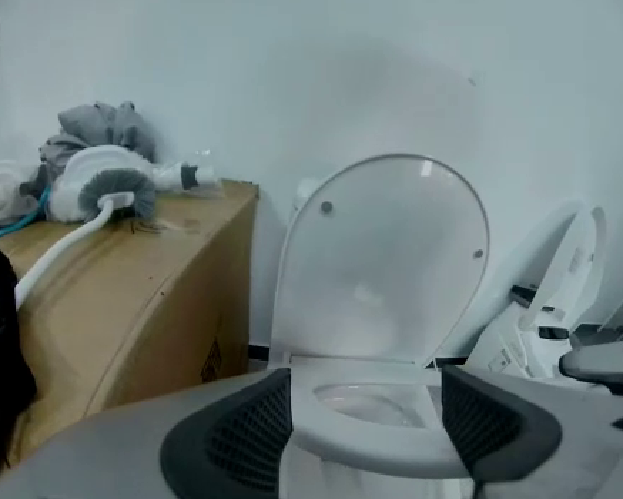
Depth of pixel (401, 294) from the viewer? 0.332 m
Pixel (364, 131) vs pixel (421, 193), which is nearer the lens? Pixel (421, 193)
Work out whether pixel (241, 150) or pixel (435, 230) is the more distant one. Pixel (241, 150)
